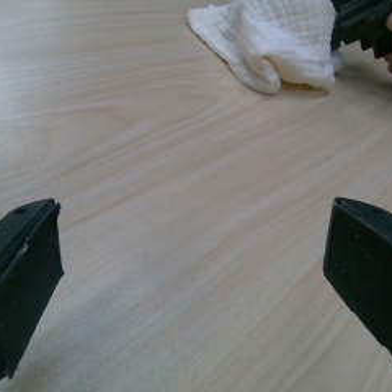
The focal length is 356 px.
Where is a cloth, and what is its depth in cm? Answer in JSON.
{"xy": [270, 41], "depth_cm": 30.3}
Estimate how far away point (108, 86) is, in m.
0.245
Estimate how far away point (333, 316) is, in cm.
17.4
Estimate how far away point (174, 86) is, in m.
0.270
